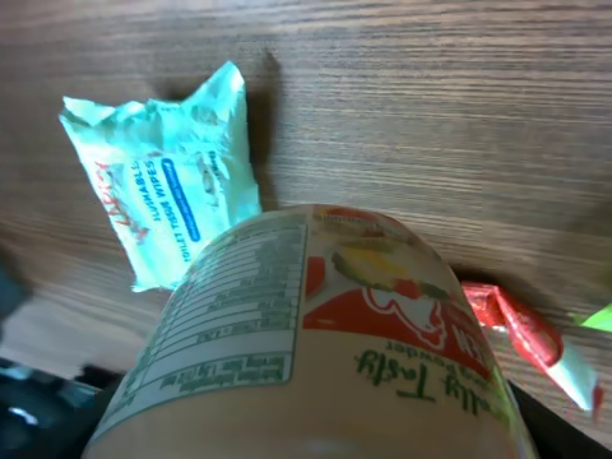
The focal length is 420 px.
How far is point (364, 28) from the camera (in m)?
0.149
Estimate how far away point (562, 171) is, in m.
0.157
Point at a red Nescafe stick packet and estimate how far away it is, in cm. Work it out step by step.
Position in the image: (504, 314)
Edge pixels: (523, 356), (549, 325)
Size in pixels = √((549 − 523)² + (356 − 325)²) = 40 px
Actual size ≈ 2.0 cm
Distance from the camera = focal length × actual size ÷ size in pixels = 420 × 2.0 ÷ 40 = 21.0 cm
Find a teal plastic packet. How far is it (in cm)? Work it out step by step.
Position in the image: (161, 148)
Edge pixels: (98, 197), (250, 165)
Size in pixels = √((250 − 98)² + (197 − 165)²) = 155 px
Actual size ≈ 6.6 cm
Distance from the camera = focal length × actual size ÷ size in pixels = 420 × 6.6 ÷ 155 = 17.9 cm
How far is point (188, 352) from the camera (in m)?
0.066
